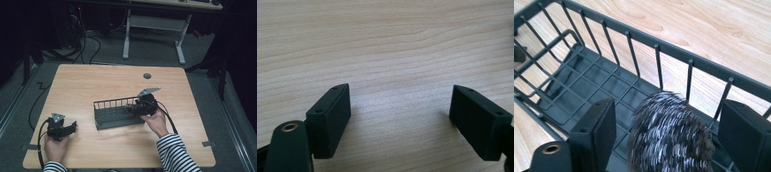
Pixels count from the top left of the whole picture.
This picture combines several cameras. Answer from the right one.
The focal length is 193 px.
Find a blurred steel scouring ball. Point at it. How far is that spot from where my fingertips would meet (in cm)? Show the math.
Where the fingertips would meet: pixel (667, 117), depth ~ 11.2 cm
Blurred steel scouring ball: pixel (669, 146), depth ~ 10.0 cm
Forward = object depth - fingertip depth = 10.0 - 11.2 = -1.2 cm
Right of the fingertips ~ 0.0 cm
Down from the fingertips ~ 1.4 cm
Total distance = sqrt(forward**2 + right**2 + down**2) = sqrt((-1.2)**2 + 0.0**2 + 1.4**2) = 1.8 cm
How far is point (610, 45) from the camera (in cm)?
17.9
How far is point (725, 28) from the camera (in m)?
0.269
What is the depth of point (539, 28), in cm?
32.3
